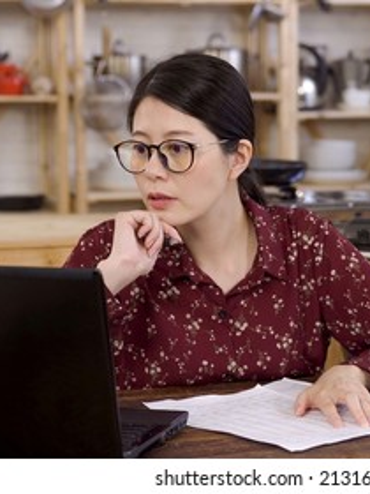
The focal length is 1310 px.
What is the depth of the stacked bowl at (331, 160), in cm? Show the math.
Endpoints: (305, 174), (366, 174)
True size: about 28.8 cm
Apparent size = 366 - 305 = 61 px
Distance from the camera = focal length * true size / apparent size = 1310 * 28.8 / 61 = 618.5 cm
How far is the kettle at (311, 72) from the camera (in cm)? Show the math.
Endpoints: (312, 45), (311, 109)
True size: about 30.1 cm
Apparent size = sqrt((312 - 311)^2 + (109 - 45)^2) = 64 px
Distance from the camera = focal length * true size / apparent size = 1310 * 30.1 / 64 = 616.1 cm
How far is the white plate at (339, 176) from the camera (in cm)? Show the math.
Endpoints: (304, 176), (367, 175)
True size: about 29.4 cm
Apparent size = sqrt((367 - 304)^2 + (176 - 175)^2) = 63 px
Distance from the camera = focal length * true size / apparent size = 1310 * 29.4 / 63 = 611.3 cm
